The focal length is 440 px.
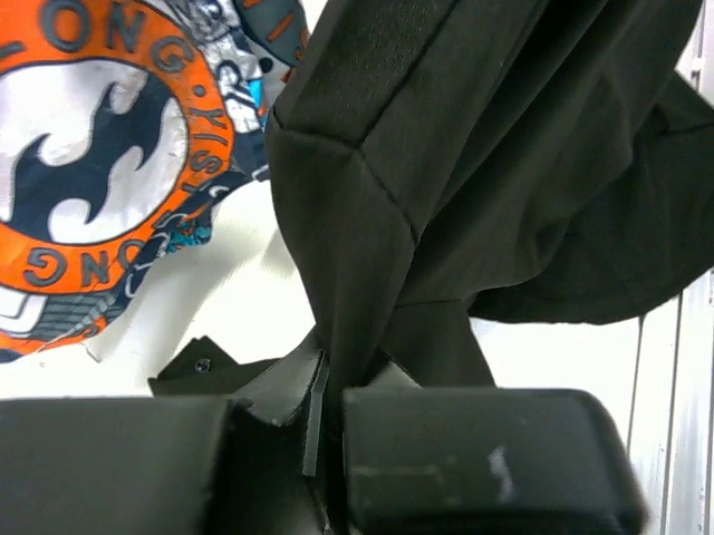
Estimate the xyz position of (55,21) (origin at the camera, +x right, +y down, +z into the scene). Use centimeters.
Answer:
(-11.9, -9.8, 16.8)

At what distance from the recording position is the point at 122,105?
0.208 meters

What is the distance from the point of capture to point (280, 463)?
5.2 cm

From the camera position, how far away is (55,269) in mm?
222

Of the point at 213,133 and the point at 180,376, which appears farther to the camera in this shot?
the point at 180,376

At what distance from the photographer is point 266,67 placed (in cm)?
24.1

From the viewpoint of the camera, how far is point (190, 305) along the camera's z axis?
362 millimetres

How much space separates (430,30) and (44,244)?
0.715 feet

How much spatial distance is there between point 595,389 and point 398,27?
32.7cm

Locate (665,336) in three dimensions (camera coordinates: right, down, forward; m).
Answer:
(0.252, 0.052, 0.356)

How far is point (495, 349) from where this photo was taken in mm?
342

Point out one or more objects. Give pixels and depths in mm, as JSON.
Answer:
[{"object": "shirt", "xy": [368, 279], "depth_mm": 105}]

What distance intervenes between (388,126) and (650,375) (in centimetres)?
35.5

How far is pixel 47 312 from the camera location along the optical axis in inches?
8.87

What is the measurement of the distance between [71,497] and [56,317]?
24.6 centimetres

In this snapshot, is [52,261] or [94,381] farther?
[94,381]

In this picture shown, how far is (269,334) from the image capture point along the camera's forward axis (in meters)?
0.352
